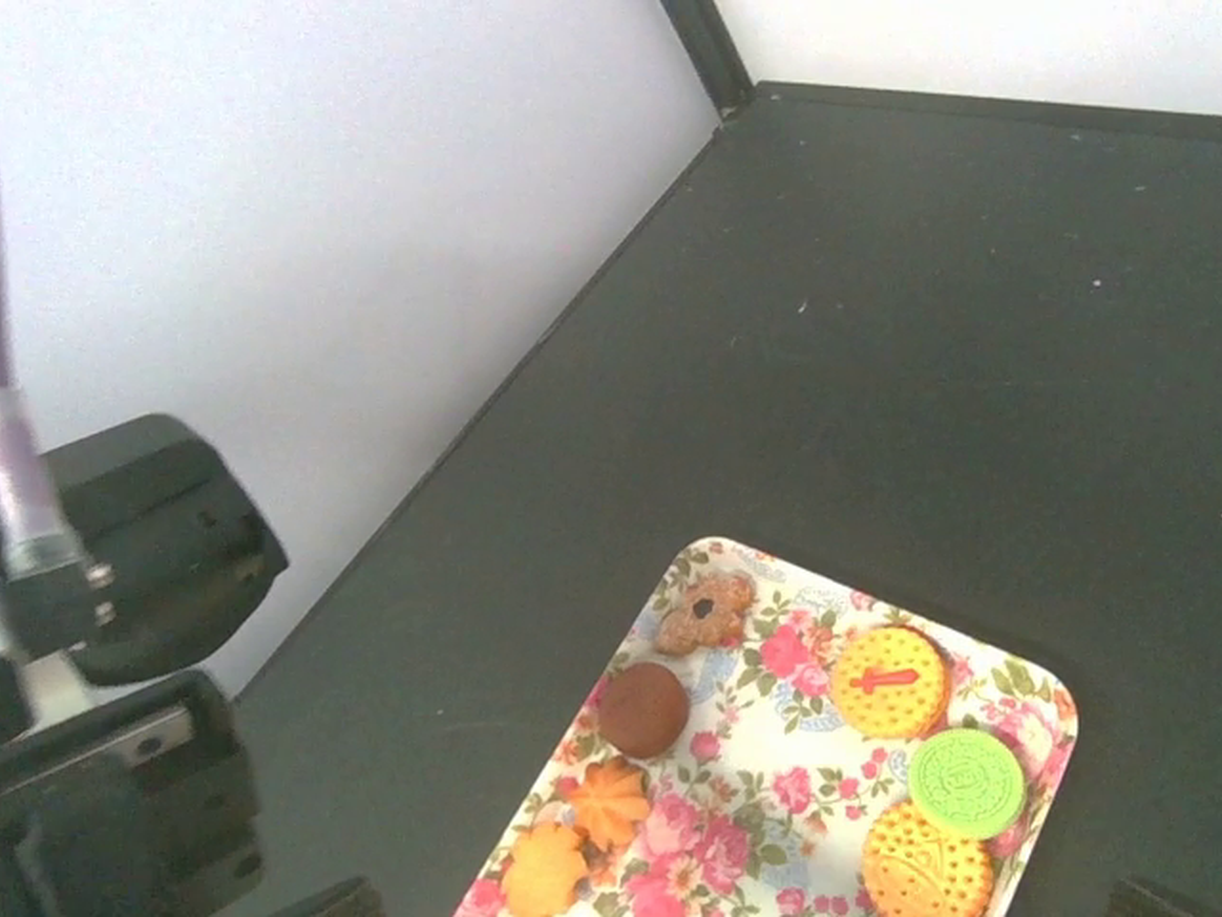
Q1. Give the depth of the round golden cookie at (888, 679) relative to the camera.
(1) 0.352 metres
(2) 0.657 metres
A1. 1

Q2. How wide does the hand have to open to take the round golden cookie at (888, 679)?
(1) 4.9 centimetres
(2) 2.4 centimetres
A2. 1

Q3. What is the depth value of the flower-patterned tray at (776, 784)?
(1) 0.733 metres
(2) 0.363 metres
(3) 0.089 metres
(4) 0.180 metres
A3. 2

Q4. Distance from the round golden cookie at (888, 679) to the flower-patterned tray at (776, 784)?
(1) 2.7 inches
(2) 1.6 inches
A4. 1

